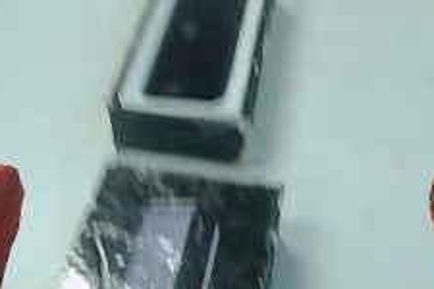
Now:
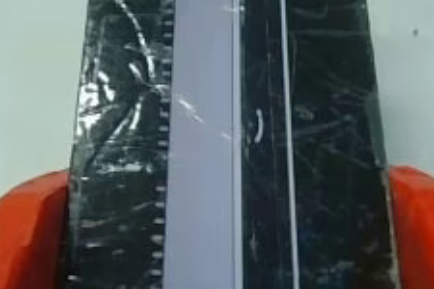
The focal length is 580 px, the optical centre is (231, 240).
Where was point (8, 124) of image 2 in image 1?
[109, 20]
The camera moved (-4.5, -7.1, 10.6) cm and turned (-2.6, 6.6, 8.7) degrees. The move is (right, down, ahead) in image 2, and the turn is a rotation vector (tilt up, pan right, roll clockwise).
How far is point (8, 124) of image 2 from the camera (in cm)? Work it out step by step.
Same point in image 1: (109, 20)
Lens distortion: small
Without the rotation = (109, 20) rotated by (2.6, -6.6, -8.7) degrees = (-2, 8)
Shift in y = 8 - 124 = -116 px
Pixels from centre = 8 - 240 = -232 px
Depth = (focal length × move down - pixels from centre × move ahead) / shift = (580 × (-7.1) - (-232) × 10.6) / (-116) = (-4118 - (-2459.2)) / (-116) = -1658.8 / (-116) = 14.3 cm
